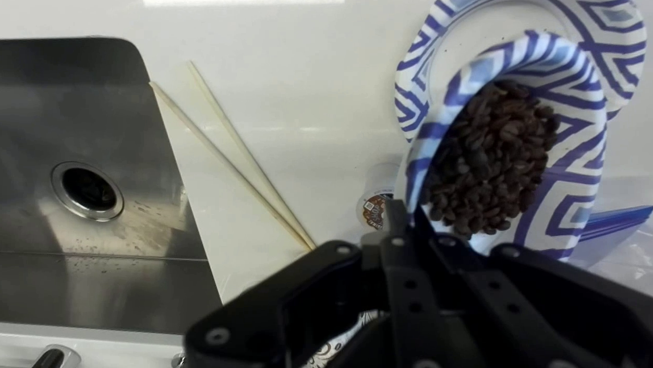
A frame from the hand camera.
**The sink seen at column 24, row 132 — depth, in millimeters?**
It's 580mm away.

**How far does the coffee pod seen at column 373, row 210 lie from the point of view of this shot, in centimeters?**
Close to 30.0cm.

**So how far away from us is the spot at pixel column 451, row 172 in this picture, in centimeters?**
17.7cm, roughly.

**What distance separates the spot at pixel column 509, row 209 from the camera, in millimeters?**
Depth: 199mm.

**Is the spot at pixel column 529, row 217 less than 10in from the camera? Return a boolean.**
true

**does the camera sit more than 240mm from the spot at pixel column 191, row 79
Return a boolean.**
true

